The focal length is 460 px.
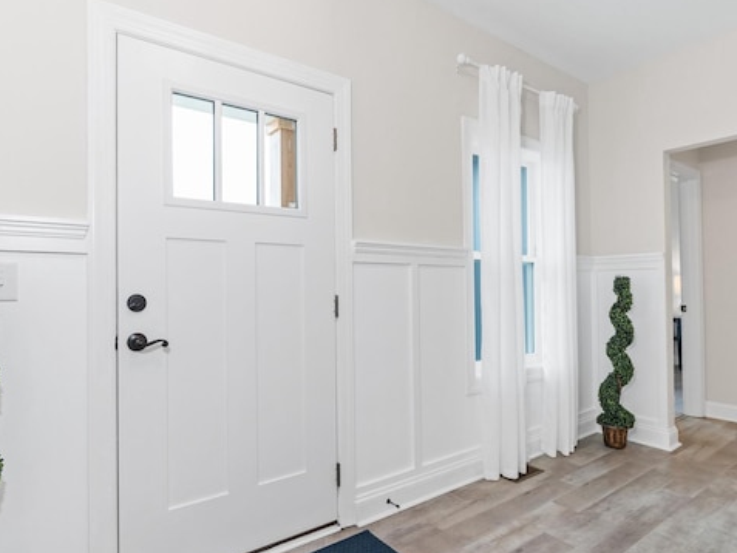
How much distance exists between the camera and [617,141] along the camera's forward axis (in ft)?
11.9

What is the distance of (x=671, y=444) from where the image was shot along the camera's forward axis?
3.27 m

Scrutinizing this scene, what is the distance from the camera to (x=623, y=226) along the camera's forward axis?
3.55 meters

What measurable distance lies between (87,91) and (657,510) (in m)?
3.20

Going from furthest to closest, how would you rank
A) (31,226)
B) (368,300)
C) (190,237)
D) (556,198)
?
(556,198)
(368,300)
(190,237)
(31,226)

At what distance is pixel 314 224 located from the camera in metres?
2.17

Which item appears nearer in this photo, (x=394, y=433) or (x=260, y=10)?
(x=260, y=10)

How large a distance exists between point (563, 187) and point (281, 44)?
215 centimetres

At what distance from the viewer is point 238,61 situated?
197 cm

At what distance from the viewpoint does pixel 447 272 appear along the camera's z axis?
270cm

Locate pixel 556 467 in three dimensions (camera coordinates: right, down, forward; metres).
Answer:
(1.21, 1.23, 2.94)

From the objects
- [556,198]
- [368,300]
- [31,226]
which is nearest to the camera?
[31,226]

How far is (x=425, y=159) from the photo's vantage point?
2.61 m

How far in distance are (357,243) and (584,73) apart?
8.57 ft

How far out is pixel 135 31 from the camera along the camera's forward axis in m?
1.74

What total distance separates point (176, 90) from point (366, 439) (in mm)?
1812

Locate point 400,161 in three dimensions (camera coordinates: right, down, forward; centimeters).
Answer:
(18, -63, 251)

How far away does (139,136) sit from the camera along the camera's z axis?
176cm

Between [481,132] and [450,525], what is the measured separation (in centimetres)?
222

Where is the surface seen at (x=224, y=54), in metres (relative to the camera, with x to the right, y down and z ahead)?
(-0.61, -0.93, 1.94)

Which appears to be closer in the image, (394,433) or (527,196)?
(394,433)

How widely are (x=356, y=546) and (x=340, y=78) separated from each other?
220 centimetres

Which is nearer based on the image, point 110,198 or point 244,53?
point 110,198
